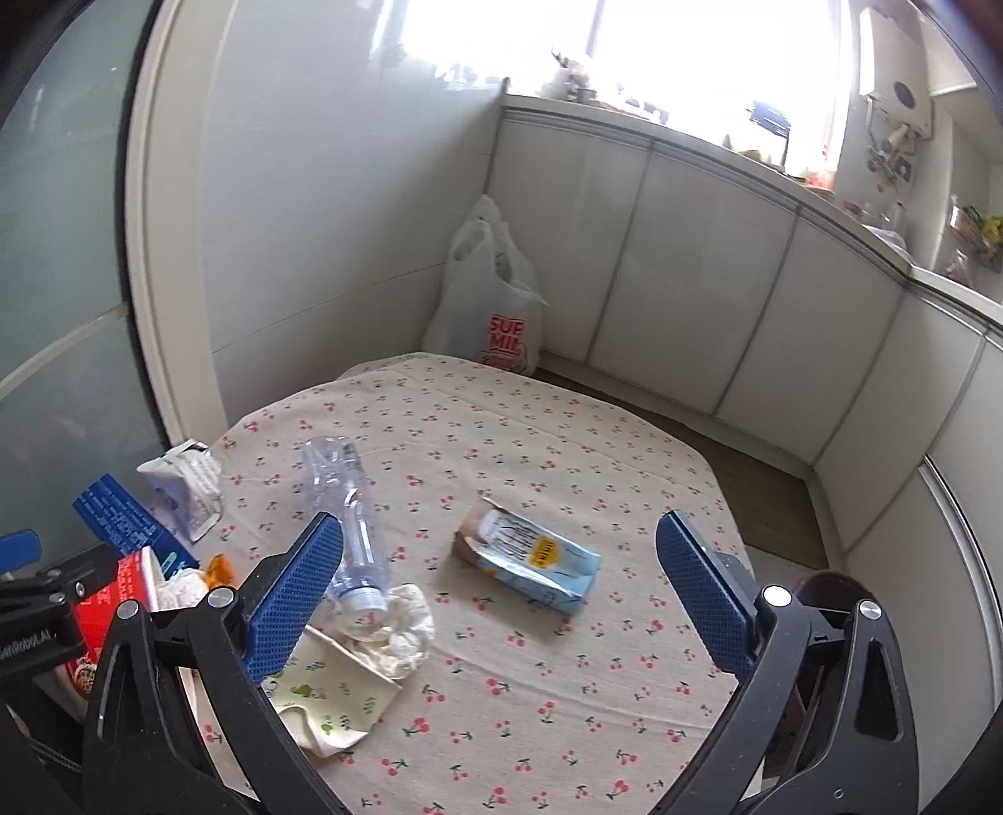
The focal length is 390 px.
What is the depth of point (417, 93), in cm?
53.6
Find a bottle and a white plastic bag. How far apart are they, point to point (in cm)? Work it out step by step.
Bottle: pixel (360, 584), depth ≈ 23.5 cm
White plastic bag: pixel (489, 318), depth ≈ 89.9 cm
Difference in the image plane ≈ 34.4 cm
Depth difference = 89.9 - 23.5 = 66.4 cm
Total distance = √(difference in the image plane² + depth difference²) = √(34.4² + 66.4²) = 74.8 cm
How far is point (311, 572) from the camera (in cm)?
8.4
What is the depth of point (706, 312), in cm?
87.6
